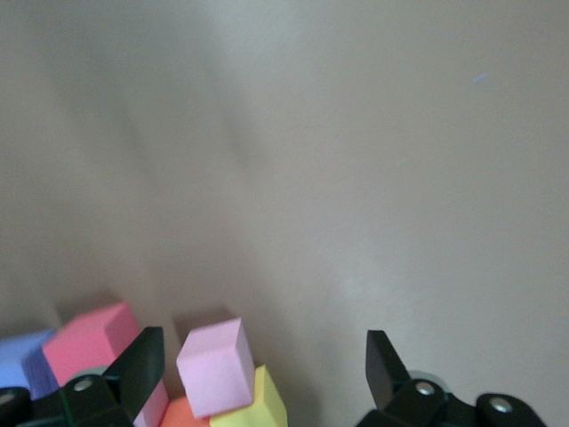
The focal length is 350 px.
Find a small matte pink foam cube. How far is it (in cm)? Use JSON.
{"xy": [216, 368], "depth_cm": 31.3}
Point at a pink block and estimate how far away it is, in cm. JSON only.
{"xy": [98, 335], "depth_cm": 31.7}
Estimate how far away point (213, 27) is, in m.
0.334
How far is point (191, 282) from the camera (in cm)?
37.2
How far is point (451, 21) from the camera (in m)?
0.344
